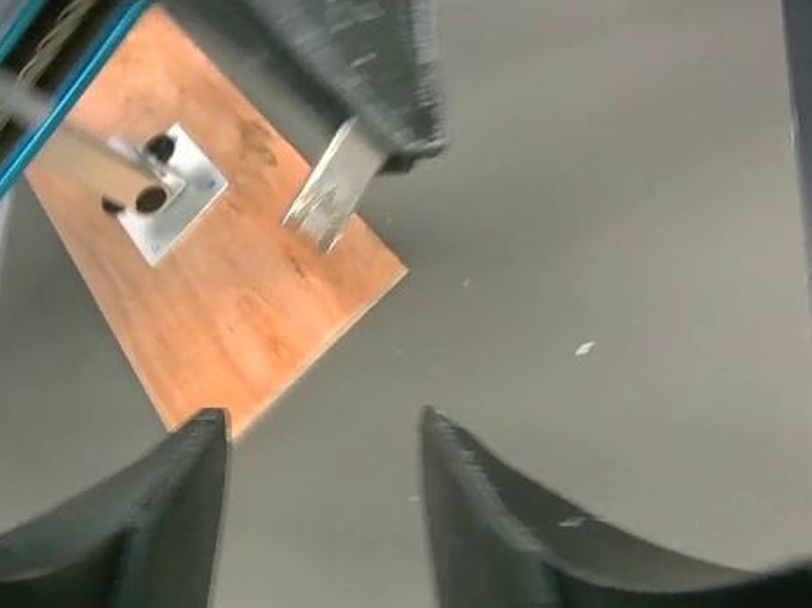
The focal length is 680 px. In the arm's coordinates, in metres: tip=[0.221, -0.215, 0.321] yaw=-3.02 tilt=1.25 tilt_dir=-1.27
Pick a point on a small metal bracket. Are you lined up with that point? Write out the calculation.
Small metal bracket: at (321, 211)
Going straight down, the gripper lands at: (575, 517)
Gap right in the image ≈ 0.001 m
Gap up in the image ≈ 0.052 m
Image right, in the arm's axes = (cos(yaw), sin(yaw)) = (cos(-3.02), sin(-3.02)) = (-0.993, -0.121)
Image up, in the arm's axes = (-sin(yaw), cos(yaw)) = (0.121, -0.993)
Move = gap right × image right + gap up × image up = 0.001 × (-0.993, -0.121) + 0.052 × (0.121, -0.993) = (0.005, -0.052) m
Goal = tip + move = (0.221, -0.215) + (0.005, -0.052) = (0.226, -0.267) m
Length of the move = √(0.005² + (-0.052)²) = 0.052 m
Lined up (within 0.02 m)? 0.052 ≥ 0.02, so no
